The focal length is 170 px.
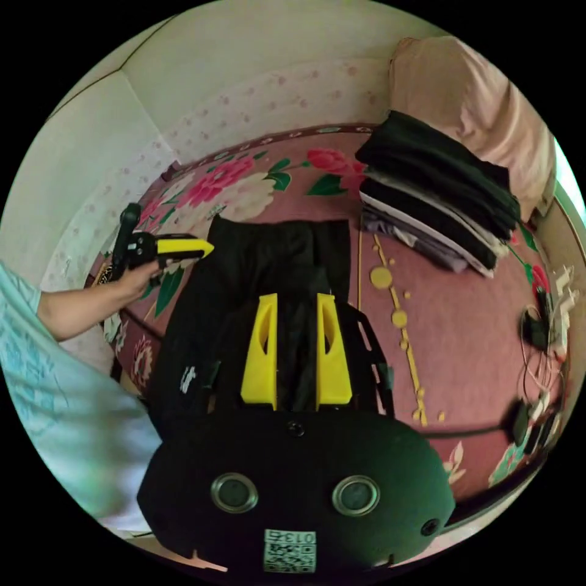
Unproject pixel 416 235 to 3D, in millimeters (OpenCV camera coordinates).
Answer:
(278, -143, 317)

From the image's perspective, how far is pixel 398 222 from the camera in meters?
0.329

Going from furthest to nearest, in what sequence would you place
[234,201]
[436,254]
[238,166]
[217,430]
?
[238,166] > [234,201] > [436,254] > [217,430]

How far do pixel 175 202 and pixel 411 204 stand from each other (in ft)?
4.151

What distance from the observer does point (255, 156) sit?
82.7 cm

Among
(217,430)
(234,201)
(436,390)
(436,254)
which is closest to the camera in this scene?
(217,430)

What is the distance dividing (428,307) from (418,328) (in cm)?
5.2

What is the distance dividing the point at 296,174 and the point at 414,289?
0.623 metres

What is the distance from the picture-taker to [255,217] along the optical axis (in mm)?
531

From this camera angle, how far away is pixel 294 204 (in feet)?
1.669

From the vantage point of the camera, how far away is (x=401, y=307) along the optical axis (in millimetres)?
299

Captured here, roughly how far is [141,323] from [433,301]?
850 mm

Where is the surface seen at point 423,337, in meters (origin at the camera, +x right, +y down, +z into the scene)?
(0.245, 0.074, 0.264)

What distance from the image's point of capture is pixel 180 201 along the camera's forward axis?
84.1cm

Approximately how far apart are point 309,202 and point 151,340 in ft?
2.196

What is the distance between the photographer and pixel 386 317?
0.301 m

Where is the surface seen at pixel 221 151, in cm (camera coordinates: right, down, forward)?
(-67.0, -133.3, 113.1)

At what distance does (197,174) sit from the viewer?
3.328 ft

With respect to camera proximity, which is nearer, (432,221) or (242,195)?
(432,221)

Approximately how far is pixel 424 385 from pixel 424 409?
0.151 feet

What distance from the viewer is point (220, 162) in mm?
969

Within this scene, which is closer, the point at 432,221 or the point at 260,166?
the point at 432,221

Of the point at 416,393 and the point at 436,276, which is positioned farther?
the point at 436,276
